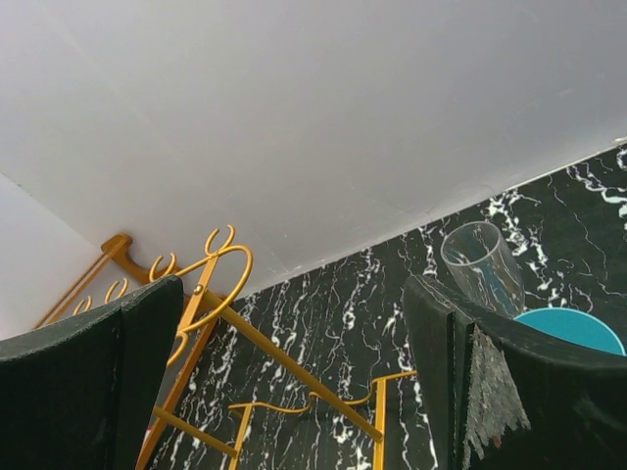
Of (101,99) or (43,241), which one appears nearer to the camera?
(101,99)

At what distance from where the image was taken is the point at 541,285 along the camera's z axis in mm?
506

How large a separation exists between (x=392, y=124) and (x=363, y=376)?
1.366 feet

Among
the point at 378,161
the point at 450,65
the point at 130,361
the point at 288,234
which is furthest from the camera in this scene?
the point at 288,234

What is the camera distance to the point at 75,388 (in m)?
0.079

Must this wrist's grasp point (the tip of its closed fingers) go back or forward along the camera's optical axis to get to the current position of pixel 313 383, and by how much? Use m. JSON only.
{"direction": "forward", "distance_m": 0.220}

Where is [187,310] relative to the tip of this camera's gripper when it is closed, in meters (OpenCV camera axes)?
(-0.088, 0.038, 0.141)

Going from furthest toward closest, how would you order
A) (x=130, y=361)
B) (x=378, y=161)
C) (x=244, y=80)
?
(x=378, y=161), (x=244, y=80), (x=130, y=361)

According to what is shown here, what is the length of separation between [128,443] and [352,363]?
53.0cm

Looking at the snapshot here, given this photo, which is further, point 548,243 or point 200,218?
point 200,218

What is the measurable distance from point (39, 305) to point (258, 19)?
2.417ft

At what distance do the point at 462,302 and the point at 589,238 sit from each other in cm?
51.9

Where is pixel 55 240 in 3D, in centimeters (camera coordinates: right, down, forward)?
(-60.8, 0.4, 89.6)

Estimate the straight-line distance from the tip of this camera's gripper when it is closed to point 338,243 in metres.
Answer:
0.693

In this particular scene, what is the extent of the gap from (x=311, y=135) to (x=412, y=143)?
182 millimetres

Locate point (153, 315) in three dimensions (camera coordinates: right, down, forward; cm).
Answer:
(-5.0, 2.4, 11.9)

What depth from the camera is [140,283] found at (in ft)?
3.330

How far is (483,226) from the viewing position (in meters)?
0.346

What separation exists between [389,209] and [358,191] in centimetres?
7.2

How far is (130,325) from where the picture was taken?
0.340 feet

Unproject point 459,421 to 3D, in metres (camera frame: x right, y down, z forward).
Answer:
(0.037, 0.047, 0.098)

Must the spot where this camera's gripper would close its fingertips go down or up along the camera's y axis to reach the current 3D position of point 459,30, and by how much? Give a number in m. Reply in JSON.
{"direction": "up", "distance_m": 0.323}

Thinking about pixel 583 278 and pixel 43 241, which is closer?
pixel 583 278

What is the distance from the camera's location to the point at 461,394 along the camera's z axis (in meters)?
0.097

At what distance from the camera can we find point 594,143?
2.024 feet

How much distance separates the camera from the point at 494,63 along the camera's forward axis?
1.901ft

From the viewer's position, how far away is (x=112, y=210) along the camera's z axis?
893 millimetres
